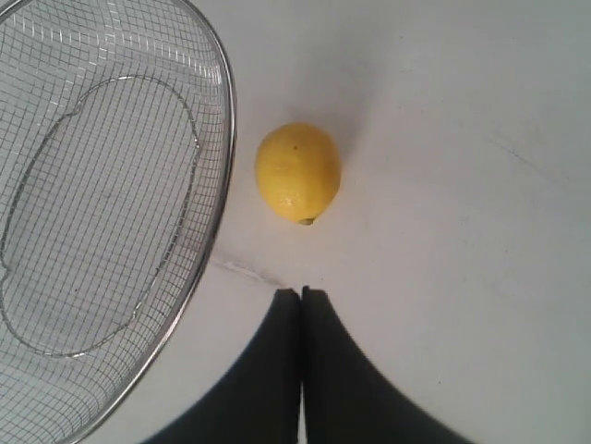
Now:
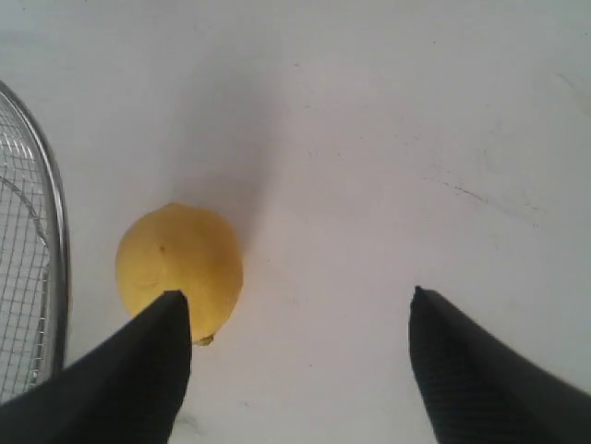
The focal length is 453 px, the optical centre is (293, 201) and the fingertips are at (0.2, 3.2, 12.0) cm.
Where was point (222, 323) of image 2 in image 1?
[322, 211]
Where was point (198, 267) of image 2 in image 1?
[316, 166]
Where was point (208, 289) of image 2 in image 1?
[320, 182]
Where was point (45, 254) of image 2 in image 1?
[197, 148]
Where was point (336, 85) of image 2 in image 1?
[429, 58]
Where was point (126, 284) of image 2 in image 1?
[264, 168]
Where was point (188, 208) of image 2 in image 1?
[312, 128]
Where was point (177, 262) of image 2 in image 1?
[305, 158]
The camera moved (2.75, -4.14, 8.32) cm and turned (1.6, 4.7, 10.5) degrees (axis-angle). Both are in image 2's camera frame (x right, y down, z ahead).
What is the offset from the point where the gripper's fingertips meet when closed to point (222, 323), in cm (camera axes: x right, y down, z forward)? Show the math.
Match in image 1: (322, 211)
Lens distortion: small
With the camera's turn undone = (322, 211) rotated by (-1.6, -4.7, -10.5) degrees = (288, 222)
Shift in y = 222 − 323 = -101 px
Pixels from centre = 222 − 201 = 21 px
Depth = (focal length × move down − pixels from centre × move ahead) / shift = (453 × (-4.14) − 21 × 8.32) / (-101) = (-1875.42 − 174.72) / (-101) = -2050.14 / (-101) = 20.3 cm
Right of the camera = (x − centre x) × depth / focal length = (222 − 293) × 20.3 / 453 = -3.2 cm
Down from the camera = (y − centre y) × depth / focal length = (323 − 201) × 20.3 / 453 = 5.5 cm
Offset = (right, down, depth) − fingertips = (-3.2, 5.5, 20.3) − (0.2, 3.2, 12.0) = (-3.4, 2.3, 8.3) cm
Between the fingers? no
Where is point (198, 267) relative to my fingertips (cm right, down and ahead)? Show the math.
Match in image 1: (316, 166)
Lens distortion: small
With the camera's turn undone = (316, 166) rotated by (-1.6, -4.7, -10.5) degrees = (273, 178)
Shift in y = 178 − 267 = -89 px
Pixels from centre = 178 − 201 = -23 px
Depth = (focal length × move down − pixels from centre × move ahead) / shift = (453 × (-4.14) − (-23) × 8.32) / (-89) = (-1875.42 − (-191.36)) / (-89) = -1684.06 / (-89) = 18.9 cm
Right of the camera = (x − centre x) × depth / focal length = (198 − 293) × 18.9 / 453 = -4.0 cm
Down from the camera = (y − centre y) × depth / focal length = (267 − 201) × 18.9 / 453 = 2.8 cm
Offset = (right, down, depth) − fingertips = (-4.0, 2.8, 18.9) − (0.2, 3.2, 12.0) = (-4.2, -0.4, 6.9) cm
Between the fingers? no
